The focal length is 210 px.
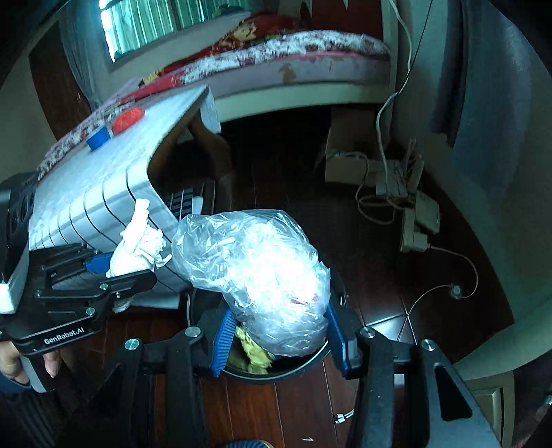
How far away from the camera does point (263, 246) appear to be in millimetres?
93

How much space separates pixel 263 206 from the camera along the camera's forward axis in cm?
75.4

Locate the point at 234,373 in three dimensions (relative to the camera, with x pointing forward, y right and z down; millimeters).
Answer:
(229, -57, 176)

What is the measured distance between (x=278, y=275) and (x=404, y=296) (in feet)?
1.767

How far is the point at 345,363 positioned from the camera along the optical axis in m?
0.065

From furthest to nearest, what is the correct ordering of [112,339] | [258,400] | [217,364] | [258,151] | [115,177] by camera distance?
1. [258,151]
2. [112,339]
3. [258,400]
4. [115,177]
5. [217,364]

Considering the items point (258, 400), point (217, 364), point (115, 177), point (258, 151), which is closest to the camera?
point (217, 364)

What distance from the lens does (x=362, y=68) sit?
1.838 ft

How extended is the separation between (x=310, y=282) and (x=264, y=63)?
750 mm

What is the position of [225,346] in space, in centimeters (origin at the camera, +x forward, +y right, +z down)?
(8.0, -2.2, 4.6)

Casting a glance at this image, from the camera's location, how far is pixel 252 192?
0.813 metres

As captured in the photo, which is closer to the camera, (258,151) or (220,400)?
(220,400)

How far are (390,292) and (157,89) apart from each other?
3.271ft

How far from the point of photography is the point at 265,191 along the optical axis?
805mm

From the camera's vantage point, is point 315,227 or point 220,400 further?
point 315,227

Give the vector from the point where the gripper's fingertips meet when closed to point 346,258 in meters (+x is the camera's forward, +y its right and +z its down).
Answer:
(0.453, 0.195, 0.025)

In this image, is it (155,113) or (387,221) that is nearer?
(155,113)

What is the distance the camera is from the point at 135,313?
21.72 inches

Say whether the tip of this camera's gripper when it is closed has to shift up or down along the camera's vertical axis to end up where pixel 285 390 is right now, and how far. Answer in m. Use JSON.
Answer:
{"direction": "down", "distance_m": 0.315}

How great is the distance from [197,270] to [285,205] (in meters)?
0.660

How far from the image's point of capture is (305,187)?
0.783 meters

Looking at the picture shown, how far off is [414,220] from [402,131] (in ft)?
1.502

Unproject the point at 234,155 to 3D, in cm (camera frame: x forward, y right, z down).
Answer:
(100.8, -22.0, -41.7)

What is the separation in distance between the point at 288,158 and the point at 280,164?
0.054 metres

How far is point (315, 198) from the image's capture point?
0.742 metres

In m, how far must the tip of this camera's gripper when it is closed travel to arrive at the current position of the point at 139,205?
0.131

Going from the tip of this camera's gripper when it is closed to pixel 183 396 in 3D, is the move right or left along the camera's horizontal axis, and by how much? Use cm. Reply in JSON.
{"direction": "left", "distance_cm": 2.8}
